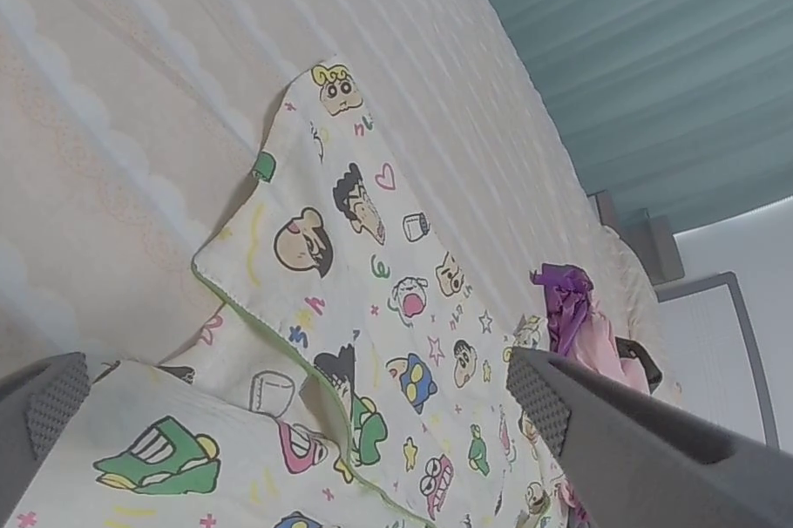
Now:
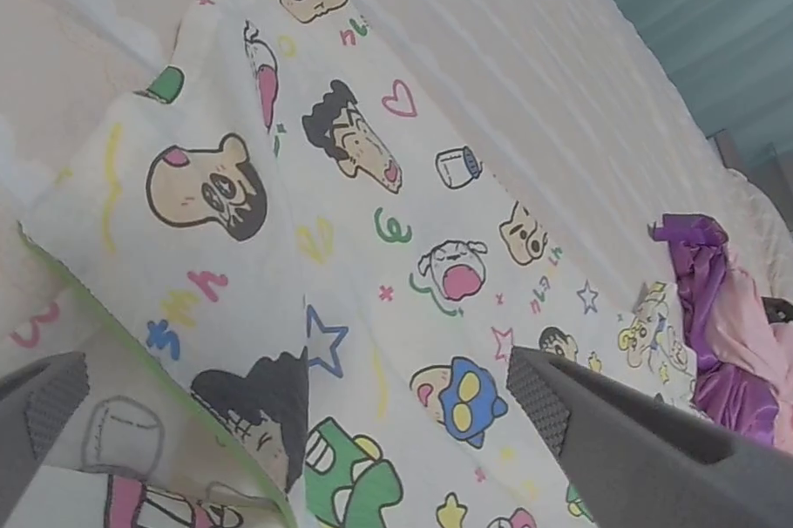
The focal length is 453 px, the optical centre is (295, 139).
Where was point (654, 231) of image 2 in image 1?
[534, 276]
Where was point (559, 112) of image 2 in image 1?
[477, 181]
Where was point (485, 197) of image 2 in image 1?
[429, 248]
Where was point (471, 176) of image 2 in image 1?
[422, 233]
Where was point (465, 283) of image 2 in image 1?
[415, 306]
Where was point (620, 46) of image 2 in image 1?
[526, 117]
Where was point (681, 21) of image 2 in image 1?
[582, 94]
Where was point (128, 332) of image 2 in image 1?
[276, 333]
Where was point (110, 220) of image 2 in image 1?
[254, 264]
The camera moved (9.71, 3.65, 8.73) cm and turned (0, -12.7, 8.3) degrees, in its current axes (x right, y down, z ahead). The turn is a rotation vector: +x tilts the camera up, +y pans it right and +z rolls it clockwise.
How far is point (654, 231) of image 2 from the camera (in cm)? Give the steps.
Match in image 1: (534, 276)
Lens distortion: too large to triangulate
Estimated depth ≈ 42.6 cm
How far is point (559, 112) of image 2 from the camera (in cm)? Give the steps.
Match in image 1: (477, 181)
Lens distortion: too large to triangulate
Estimated depth ≈ 40.2 cm
